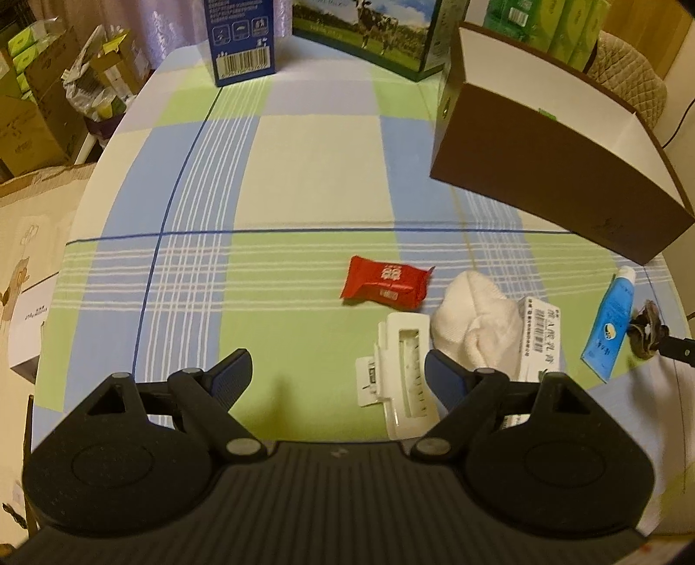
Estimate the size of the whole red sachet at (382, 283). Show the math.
Actual span ≈ 6.2 cm
Opposite edges: (346, 278), (427, 291)
Span in pixels = √((427 - 346)² + (291 - 278)²) = 82 px
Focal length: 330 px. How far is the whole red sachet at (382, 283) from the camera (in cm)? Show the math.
Depth = focal length · actual span / span in pixels = 330 · 6.2 / 82 = 25.0 cm
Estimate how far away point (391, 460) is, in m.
0.057
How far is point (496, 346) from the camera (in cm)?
17.7
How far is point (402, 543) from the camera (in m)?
0.036
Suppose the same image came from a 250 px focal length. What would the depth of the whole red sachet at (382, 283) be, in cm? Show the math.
Depth = focal length · actual span / span in pixels = 250 · 6.2 / 82 = 18.9 cm
